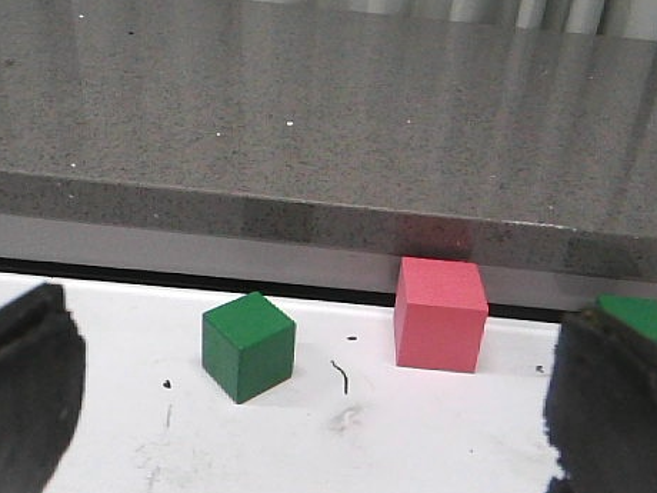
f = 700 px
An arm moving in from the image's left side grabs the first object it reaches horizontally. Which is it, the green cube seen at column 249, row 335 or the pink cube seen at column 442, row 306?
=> the green cube
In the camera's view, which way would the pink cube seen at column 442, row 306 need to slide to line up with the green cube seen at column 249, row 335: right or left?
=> left
